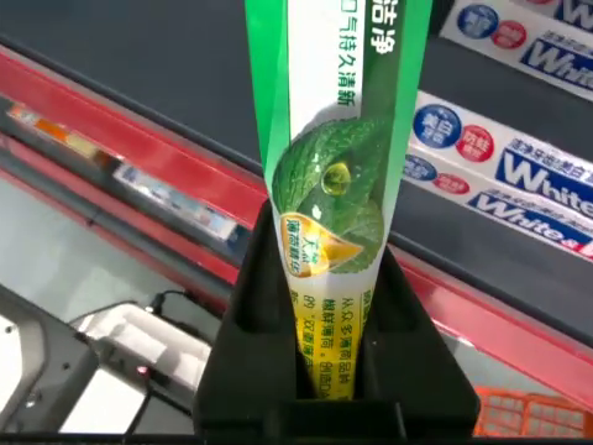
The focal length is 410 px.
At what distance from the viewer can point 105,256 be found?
111.4 centimetres

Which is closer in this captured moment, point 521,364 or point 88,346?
point 521,364

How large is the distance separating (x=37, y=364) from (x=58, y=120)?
22.0 cm

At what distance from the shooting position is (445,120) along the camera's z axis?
0.221 meters

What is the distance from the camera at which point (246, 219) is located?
0.275m

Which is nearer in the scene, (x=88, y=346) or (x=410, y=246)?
(x=410, y=246)

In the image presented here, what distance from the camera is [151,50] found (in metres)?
0.298

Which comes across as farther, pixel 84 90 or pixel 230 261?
pixel 230 261

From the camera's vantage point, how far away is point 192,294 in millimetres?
1051

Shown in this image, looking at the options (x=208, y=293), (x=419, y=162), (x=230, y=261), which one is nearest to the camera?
(x=419, y=162)

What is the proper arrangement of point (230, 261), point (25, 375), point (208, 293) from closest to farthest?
1. point (25, 375)
2. point (230, 261)
3. point (208, 293)

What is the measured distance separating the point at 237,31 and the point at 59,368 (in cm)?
33.0

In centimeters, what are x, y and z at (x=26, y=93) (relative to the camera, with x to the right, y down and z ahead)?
(-19.9, -9.5, 29.1)

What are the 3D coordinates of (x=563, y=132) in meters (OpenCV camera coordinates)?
(0.172, -0.058, 0.264)

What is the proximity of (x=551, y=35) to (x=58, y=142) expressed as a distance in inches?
28.18

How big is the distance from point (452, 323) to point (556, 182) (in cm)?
10.2

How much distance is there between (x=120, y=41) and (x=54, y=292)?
102.4cm

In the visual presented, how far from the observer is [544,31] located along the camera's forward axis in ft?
0.821

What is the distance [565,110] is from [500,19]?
7.3 cm

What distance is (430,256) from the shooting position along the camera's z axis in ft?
0.804

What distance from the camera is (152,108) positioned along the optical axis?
0.280 metres

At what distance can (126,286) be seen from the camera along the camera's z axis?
3.591 ft

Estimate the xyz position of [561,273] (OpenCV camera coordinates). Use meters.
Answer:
(0.154, 0.030, 0.239)
